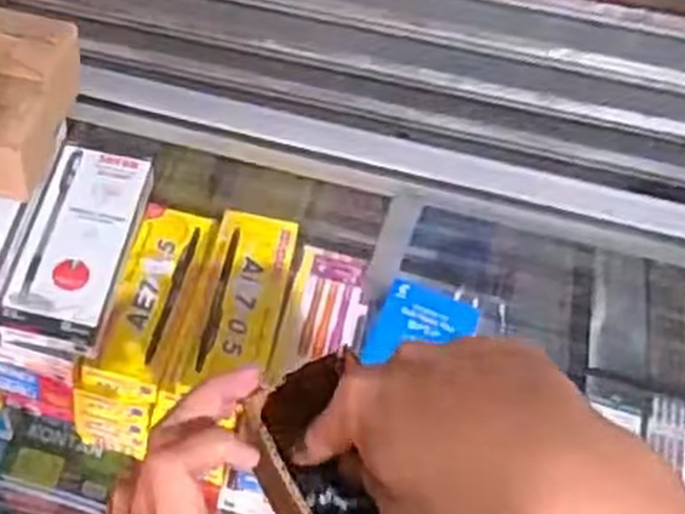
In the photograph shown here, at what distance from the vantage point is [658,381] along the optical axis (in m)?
0.780

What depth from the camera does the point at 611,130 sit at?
3.424ft

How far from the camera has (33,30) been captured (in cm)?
53.4

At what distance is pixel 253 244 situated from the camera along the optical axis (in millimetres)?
669

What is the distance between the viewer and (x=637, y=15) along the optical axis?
93.2cm

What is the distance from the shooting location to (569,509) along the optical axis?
0.988 ft

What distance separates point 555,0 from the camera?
2.994 feet

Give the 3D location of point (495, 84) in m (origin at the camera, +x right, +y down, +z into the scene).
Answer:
(0.145, -0.172, 0.996)

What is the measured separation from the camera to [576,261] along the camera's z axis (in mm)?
850

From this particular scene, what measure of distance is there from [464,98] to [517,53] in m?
0.096

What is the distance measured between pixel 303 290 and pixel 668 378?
302 mm

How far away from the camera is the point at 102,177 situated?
2.131ft

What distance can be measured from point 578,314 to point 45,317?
455 mm

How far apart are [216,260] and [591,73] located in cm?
48.5

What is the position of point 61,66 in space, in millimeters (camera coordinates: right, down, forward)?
(-170, -116, 546)

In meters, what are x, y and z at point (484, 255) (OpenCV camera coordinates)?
(0.116, 0.000, 0.847)
